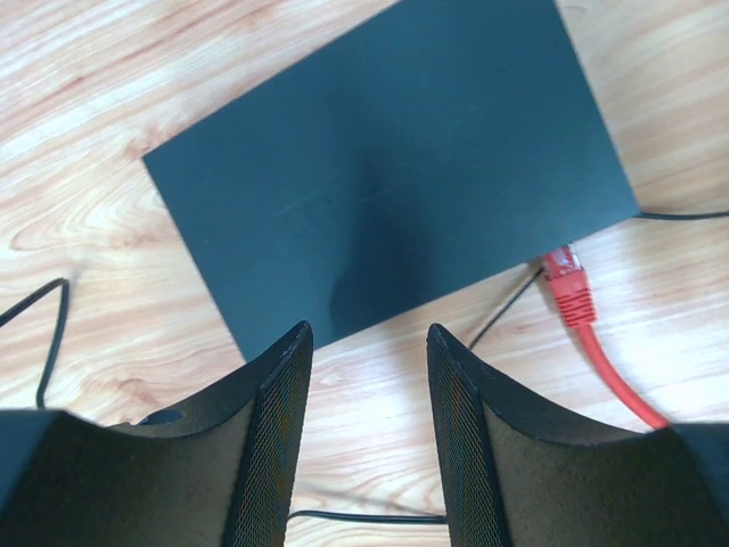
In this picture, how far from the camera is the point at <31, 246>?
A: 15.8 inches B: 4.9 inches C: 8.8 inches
C

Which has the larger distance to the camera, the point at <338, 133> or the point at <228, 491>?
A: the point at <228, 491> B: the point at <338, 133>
B

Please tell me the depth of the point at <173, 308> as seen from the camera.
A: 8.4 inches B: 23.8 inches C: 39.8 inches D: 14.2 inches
A

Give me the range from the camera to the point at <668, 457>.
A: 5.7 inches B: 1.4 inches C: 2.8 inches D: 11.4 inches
B

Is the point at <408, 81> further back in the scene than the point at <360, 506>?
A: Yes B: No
B

